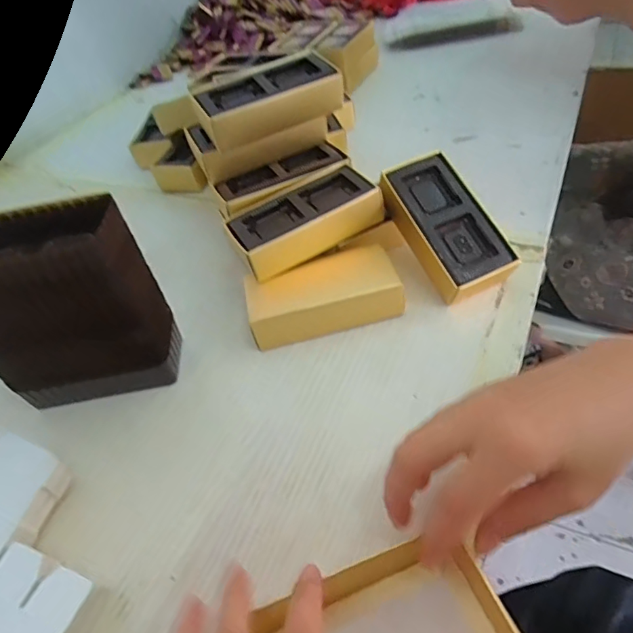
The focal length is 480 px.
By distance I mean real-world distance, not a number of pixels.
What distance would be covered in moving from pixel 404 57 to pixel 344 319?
55.4 cm

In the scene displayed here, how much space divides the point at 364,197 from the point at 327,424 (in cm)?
17.3

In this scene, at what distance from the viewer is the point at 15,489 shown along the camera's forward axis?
0.913ft

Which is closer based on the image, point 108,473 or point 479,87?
point 108,473

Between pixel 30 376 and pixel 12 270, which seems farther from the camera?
pixel 30 376

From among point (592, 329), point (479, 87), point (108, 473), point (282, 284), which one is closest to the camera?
point (108, 473)

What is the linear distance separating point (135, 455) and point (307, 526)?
128 mm

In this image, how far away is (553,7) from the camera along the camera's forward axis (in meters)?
0.546

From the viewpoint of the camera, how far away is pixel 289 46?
649 mm

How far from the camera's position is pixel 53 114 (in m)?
0.786

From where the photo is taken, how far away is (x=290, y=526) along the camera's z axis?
0.901 ft

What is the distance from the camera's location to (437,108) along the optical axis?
59.3 centimetres

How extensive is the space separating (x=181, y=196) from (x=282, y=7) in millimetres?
548

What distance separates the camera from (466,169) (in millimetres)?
516

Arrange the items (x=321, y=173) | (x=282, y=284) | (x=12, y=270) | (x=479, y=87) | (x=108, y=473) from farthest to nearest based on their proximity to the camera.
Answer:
(x=479, y=87) → (x=321, y=173) → (x=282, y=284) → (x=108, y=473) → (x=12, y=270)

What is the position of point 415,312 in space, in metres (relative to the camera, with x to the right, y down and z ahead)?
(0.075, -0.003, 0.368)

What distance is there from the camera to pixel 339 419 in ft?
1.026

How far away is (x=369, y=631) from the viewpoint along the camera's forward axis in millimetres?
232

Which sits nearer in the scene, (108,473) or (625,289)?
(108,473)

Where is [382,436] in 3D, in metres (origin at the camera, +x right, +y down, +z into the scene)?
(0.041, 0.075, 0.300)

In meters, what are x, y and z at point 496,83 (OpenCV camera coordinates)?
(0.230, -0.298, 0.618)

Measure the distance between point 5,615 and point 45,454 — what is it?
0.274 feet

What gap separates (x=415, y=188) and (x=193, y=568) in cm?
30.3
